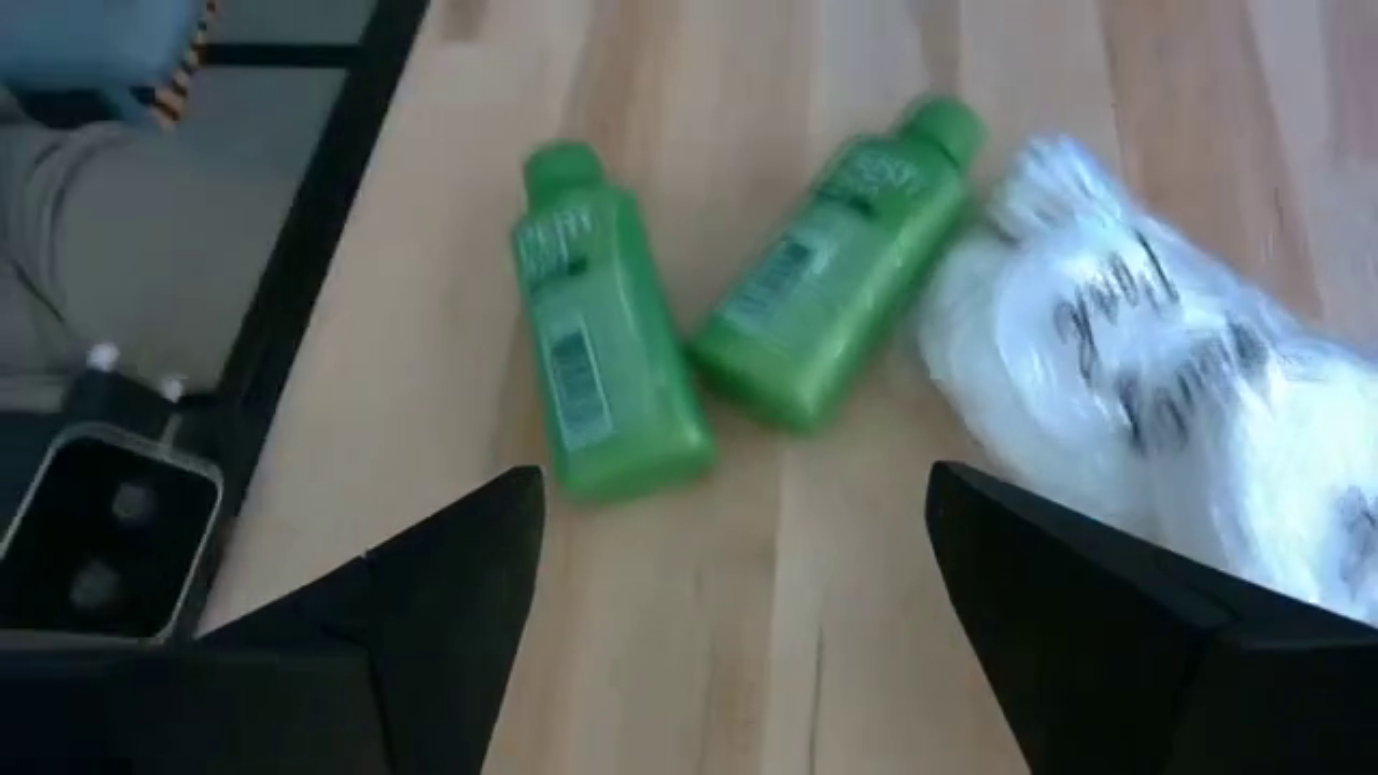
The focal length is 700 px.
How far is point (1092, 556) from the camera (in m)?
0.072
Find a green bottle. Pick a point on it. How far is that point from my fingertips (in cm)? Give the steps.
Where the fingertips would meet: at (754, 502), depth ≈ 10.9 cm
Green bottle: at (797, 326), depth ≈ 15.8 cm
Ahead = object depth - fingertip depth = 15.8 - 10.9 = 4.9 cm
Right of the fingertips ≈ 1.5 cm
Down from the fingertips ≈ -3.1 cm
Total distance = √(ahead² + right² + down²) = √(4.9² + 1.5² + (-3.1)²) = 6.0 cm
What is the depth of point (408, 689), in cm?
6.4
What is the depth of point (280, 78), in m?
0.244
